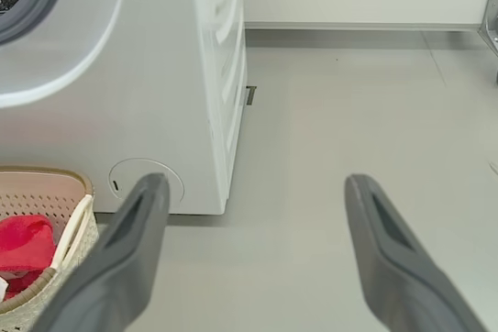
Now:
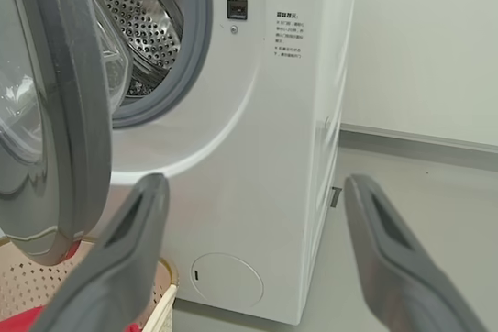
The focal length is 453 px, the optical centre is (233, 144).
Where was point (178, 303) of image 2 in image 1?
[100, 216]
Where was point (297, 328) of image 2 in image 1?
[223, 217]
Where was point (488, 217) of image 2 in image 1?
[394, 91]
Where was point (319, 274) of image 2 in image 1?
[240, 167]
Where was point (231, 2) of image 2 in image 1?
out of view
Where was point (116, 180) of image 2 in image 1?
[8, 102]
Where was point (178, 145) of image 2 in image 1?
[65, 54]
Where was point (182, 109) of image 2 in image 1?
[59, 14]
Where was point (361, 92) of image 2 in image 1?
out of view
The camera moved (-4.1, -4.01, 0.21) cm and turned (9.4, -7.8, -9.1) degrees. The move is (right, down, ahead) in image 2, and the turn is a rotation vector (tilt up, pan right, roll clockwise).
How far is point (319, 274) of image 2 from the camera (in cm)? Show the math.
Same point in image 1: (240, 167)
Lens distortion: small
Without the rotation = (240, 167) rotated by (-9.4, 7.8, 9.1) degrees = (293, 249)
Shift in x = 293 − 319 = -26 px
Pixels from centre = 293 − 233 = 60 px
Depth = (focal length × move right − pixels from centre × move ahead) ÷ shift = (453 × (-4.1) − 60 × 0.21) ÷ (-26) = (-1857.3 − 12.6) ÷ (-26) = -1869.9 ÷ (-26) = 71.9 cm
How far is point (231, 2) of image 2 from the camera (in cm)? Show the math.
Same point in image 1: out of view, so can't triangulate
Depth ≈ 44.6 cm
